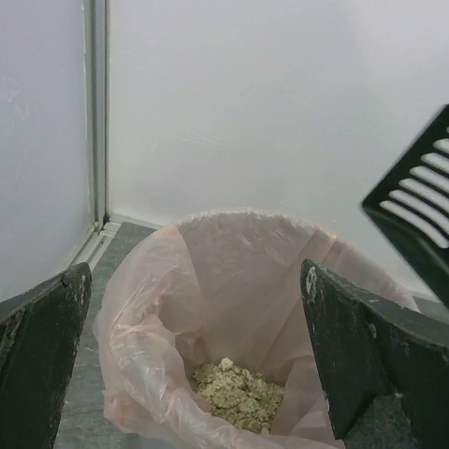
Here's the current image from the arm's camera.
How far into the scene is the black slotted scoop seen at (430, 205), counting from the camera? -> 239 mm
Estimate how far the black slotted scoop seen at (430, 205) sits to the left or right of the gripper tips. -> 154 mm to the right
